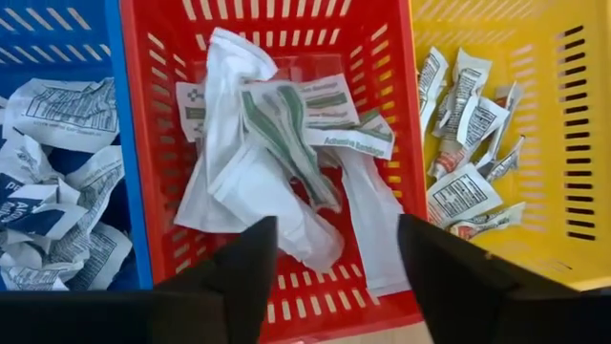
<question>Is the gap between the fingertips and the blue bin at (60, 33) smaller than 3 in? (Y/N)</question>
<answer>N</answer>
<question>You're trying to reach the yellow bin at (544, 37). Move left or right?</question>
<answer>right</answer>
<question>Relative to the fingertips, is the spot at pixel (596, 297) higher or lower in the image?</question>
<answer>lower</answer>
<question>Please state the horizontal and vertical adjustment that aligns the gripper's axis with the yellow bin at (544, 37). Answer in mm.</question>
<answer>right: 125 mm / up: 67 mm</answer>
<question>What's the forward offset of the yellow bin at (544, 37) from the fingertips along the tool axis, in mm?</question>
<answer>95 mm</answer>
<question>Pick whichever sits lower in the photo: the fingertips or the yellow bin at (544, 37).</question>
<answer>the fingertips</answer>
